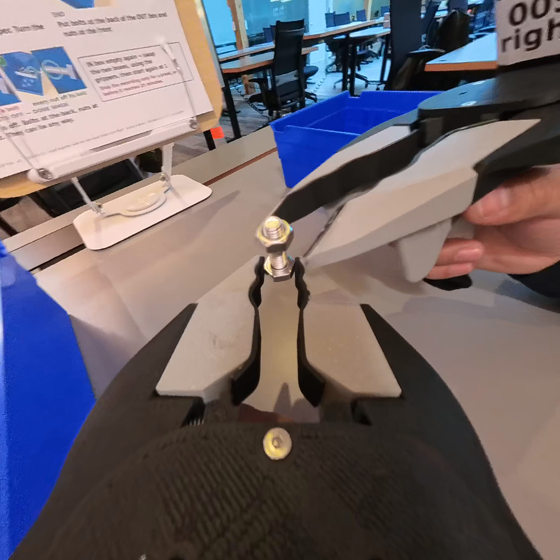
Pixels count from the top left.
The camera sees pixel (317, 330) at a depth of 8 centimeters.
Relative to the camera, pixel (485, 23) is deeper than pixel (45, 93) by 309 centimeters.
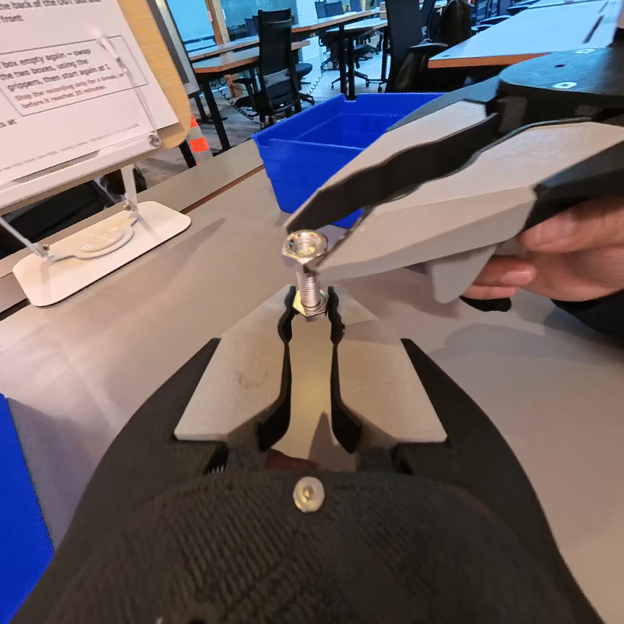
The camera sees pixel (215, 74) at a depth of 224 centimeters.
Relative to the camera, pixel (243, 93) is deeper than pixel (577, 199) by 481 centimeters.
